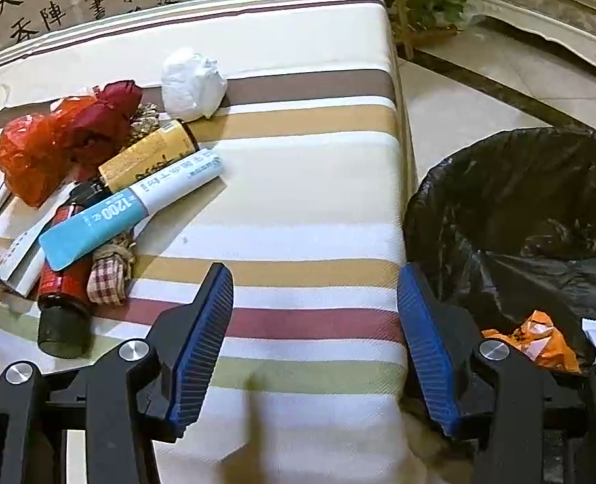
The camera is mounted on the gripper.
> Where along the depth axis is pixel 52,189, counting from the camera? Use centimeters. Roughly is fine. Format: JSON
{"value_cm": 20}
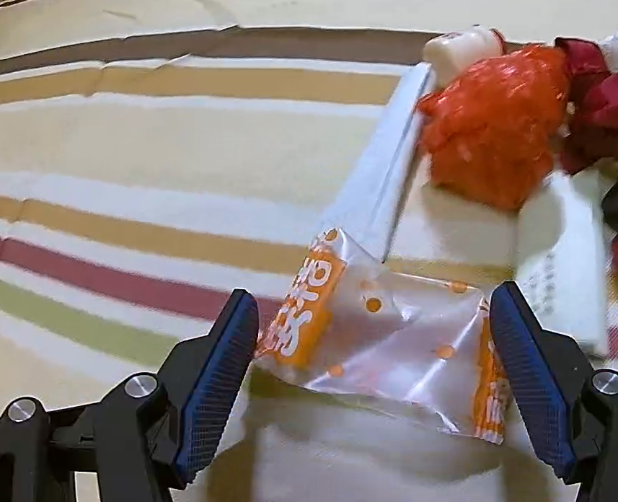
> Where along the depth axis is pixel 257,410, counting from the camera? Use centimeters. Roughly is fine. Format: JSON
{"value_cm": 13}
